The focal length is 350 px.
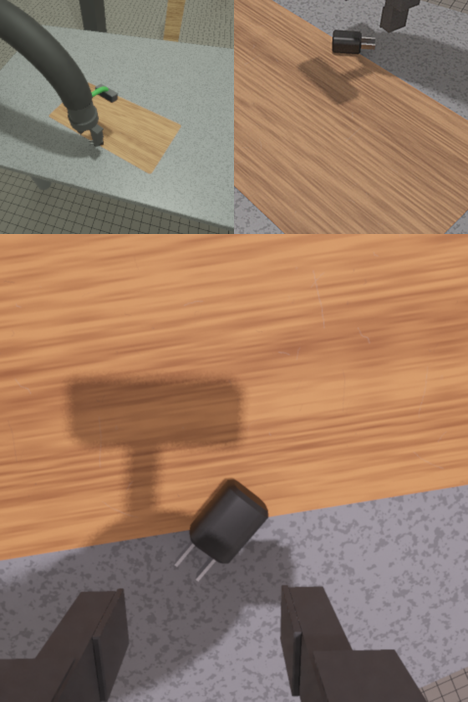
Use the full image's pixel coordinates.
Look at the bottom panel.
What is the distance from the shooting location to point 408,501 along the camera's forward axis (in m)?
0.180

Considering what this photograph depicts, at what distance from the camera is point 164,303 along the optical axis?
15.2cm

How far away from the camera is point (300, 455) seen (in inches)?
6.71

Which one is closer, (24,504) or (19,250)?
(19,250)

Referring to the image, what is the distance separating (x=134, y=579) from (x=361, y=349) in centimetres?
15.9

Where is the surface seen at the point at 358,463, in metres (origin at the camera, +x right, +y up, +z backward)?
(0.062, 0.002, -0.173)

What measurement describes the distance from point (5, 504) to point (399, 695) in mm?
175

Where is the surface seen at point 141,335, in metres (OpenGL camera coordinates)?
(-0.041, 0.059, -0.154)

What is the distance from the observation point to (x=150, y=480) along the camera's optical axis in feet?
0.553

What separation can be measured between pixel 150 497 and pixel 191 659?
3.80 inches

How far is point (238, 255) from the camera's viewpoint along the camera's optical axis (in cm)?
14.9

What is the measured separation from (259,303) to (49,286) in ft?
0.294

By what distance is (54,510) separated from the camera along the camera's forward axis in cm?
16.9

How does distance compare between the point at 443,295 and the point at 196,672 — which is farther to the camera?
the point at 196,672

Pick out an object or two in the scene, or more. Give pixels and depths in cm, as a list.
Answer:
- plug (226, 525): 15.3 cm

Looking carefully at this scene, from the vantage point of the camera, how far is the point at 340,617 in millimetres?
193

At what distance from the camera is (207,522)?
0.154 m

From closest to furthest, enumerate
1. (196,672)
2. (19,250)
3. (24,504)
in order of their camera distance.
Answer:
1. (19,250)
2. (24,504)
3. (196,672)
